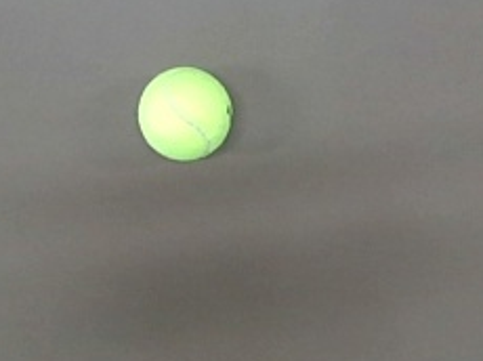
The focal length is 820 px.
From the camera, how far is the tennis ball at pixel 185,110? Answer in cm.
54.8 cm.
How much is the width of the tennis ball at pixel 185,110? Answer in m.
My estimate is 0.064 m.
